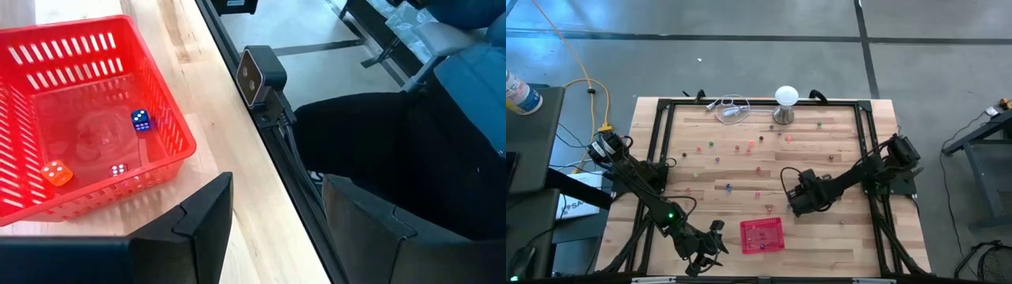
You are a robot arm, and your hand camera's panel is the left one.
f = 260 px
Q: Looking at this frame, how far are the fingertips from the basket @ column 170, row 118?
[A] 0.178 metres [B] 0.117 metres
A: B
